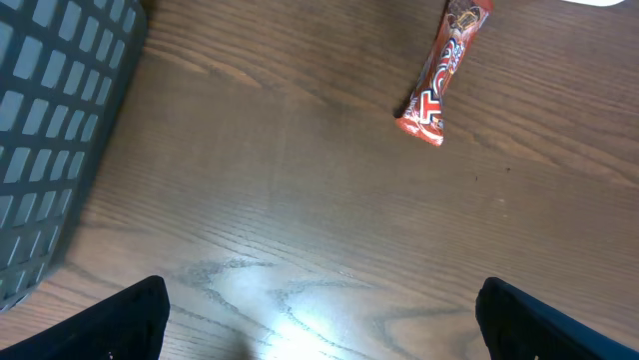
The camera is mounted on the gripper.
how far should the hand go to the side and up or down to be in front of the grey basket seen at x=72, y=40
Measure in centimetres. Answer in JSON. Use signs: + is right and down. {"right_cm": -18.5, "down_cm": -6.1}
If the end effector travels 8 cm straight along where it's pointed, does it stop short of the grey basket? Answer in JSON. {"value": true}
